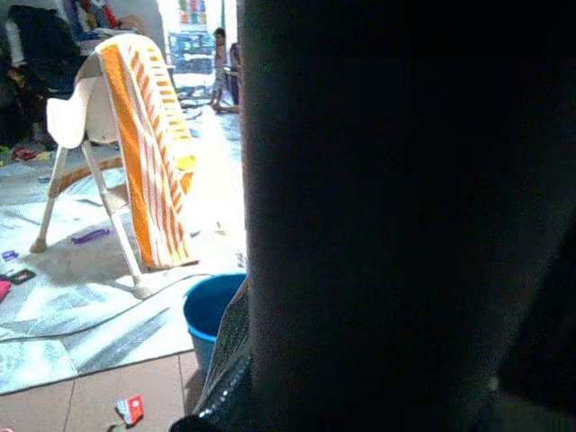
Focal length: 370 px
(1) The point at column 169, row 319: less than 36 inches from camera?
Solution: No
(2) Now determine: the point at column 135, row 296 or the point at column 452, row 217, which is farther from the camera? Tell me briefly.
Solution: Probably the point at column 135, row 296.
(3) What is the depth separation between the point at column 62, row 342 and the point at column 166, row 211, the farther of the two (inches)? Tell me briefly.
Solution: 11.7 inches, approximately.
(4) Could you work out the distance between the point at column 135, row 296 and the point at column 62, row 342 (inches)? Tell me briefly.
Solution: Roughly 10.1 inches in a straight line.
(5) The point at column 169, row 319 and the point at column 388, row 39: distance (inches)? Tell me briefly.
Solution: Around 50.1 inches.
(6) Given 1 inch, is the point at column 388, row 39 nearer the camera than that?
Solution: No
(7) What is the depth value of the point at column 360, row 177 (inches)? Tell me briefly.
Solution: 2.3 inches.
